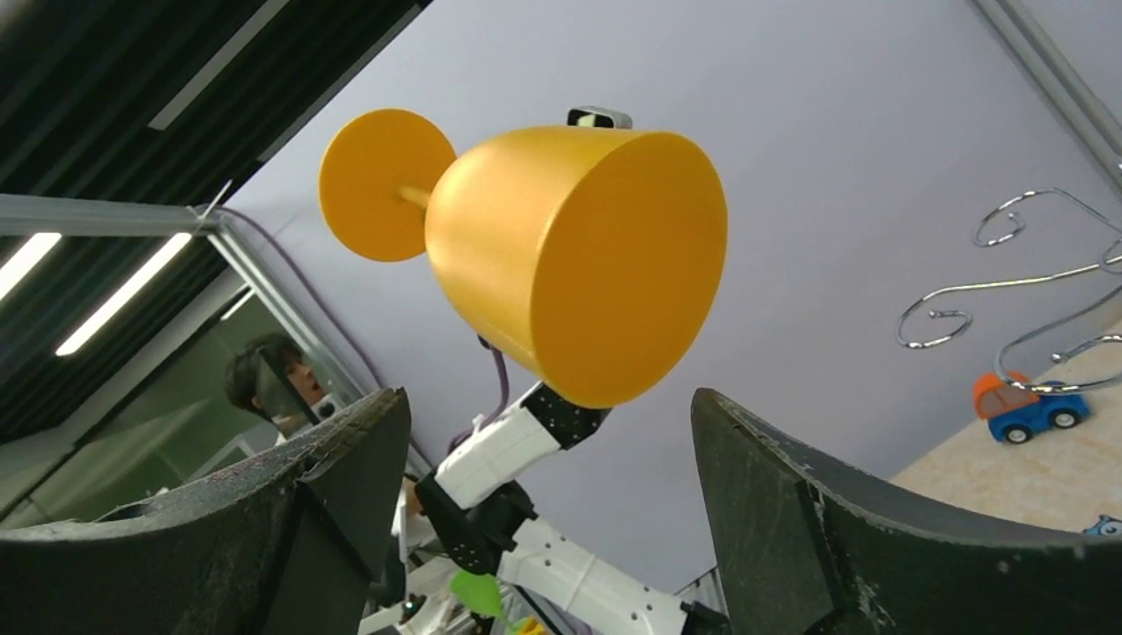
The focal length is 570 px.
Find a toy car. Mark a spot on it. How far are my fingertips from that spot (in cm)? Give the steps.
Where the fingertips would meet: pixel (546, 400), depth: about 14.9 cm
Toy car: pixel (1022, 413), depth: about 66.4 cm
Ahead = object depth - fingertip depth = 66.4 - 14.9 = 51.5 cm
Right of the fingertips: about 54.5 cm
Down from the fingertips: about 8.7 cm
Total distance = sqrt(ahead^2 + right^2 + down^2) = sqrt(51.5^2 + 54.5^2 + 8.7^2) = 75.5 cm
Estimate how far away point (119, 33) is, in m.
1.82
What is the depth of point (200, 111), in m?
2.31
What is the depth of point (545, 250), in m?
0.14
